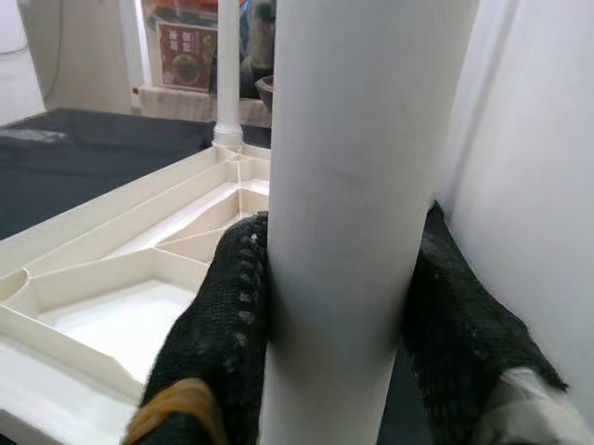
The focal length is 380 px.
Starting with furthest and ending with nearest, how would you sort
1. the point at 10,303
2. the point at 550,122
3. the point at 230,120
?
the point at 230,120, the point at 550,122, the point at 10,303

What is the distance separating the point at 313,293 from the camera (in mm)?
70

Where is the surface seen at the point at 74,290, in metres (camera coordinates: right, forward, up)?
(-0.180, 0.298, -0.054)

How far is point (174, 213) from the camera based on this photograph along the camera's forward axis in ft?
1.45

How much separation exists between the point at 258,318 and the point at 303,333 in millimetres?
13

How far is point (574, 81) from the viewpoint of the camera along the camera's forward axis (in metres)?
0.35

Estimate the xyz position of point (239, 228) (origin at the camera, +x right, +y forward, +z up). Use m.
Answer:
(-0.014, 0.086, -0.001)

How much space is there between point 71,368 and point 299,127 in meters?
0.25

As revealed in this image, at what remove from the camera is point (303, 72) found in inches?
2.35

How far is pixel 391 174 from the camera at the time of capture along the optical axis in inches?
2.39

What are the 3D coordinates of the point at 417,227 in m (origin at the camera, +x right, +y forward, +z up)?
(0.022, 0.069, -0.001)

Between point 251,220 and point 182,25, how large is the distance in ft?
3.79

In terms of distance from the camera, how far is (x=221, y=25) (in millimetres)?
530

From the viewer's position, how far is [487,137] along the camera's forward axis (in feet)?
1.66

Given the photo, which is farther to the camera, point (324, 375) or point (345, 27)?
point (324, 375)

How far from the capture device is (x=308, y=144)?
0.202 ft

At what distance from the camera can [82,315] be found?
0.944 ft

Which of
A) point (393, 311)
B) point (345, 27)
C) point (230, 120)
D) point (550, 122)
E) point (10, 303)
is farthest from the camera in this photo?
point (230, 120)

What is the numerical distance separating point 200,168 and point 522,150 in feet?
1.36

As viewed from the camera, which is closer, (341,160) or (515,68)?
(341,160)

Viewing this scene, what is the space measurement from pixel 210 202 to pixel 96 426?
298 mm

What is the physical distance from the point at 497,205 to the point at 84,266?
17.42 inches

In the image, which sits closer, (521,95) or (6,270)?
(6,270)
